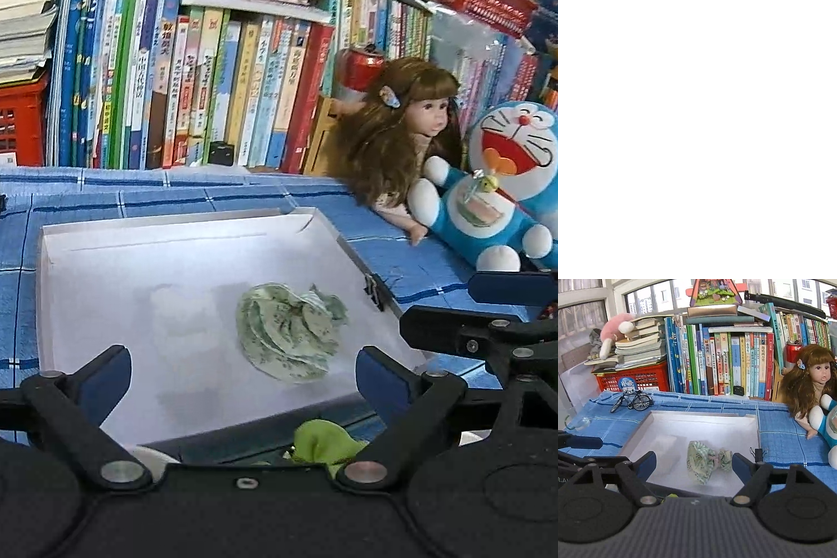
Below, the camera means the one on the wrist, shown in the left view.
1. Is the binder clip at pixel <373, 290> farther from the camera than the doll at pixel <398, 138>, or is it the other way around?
the doll
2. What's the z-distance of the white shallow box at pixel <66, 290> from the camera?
32.8 cm
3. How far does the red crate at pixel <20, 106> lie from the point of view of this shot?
35.8 cm
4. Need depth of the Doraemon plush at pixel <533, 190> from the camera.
43.4 cm
